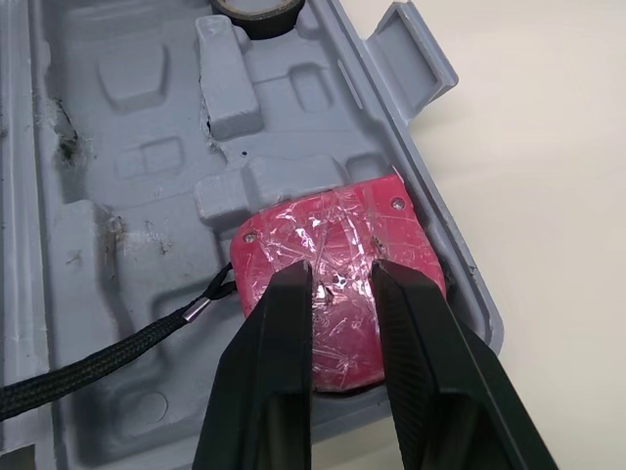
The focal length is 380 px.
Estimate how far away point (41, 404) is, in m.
0.087
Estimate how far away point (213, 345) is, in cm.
11.2
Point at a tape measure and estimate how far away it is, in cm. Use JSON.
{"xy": [333, 236], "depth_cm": 11.0}
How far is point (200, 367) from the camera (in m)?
0.109
